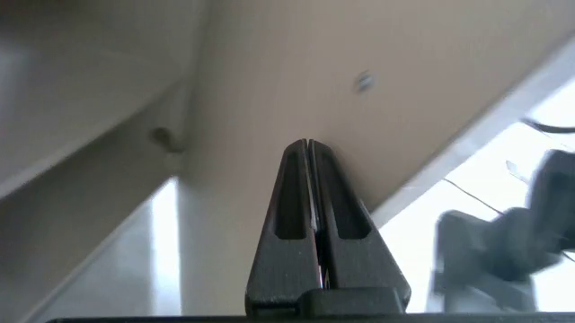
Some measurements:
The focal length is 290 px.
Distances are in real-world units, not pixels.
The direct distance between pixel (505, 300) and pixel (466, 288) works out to 1.5 in.
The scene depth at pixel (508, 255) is 13.3 in.
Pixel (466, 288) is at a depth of 14.0 in.
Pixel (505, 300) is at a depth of 12.8 in.
